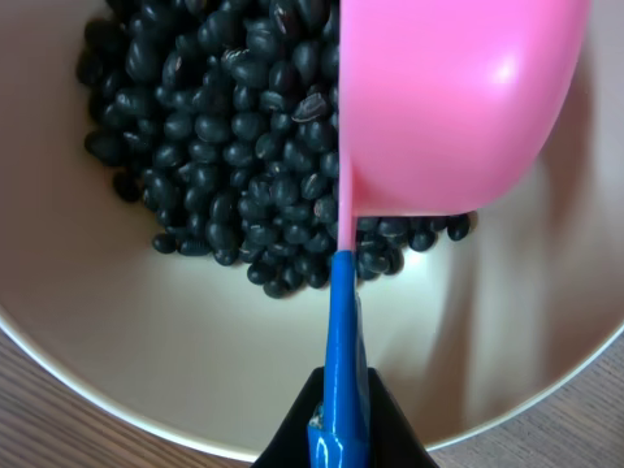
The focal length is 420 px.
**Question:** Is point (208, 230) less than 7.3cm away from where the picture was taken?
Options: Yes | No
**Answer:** No

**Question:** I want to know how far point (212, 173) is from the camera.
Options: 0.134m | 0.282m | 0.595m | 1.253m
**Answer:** 0.134m

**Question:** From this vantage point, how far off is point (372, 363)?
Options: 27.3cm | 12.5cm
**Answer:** 12.5cm

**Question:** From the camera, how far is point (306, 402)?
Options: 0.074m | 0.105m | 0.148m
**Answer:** 0.074m

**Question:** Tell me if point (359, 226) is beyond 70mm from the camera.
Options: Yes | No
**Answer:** Yes

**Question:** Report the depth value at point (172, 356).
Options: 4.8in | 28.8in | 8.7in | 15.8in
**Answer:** 4.8in

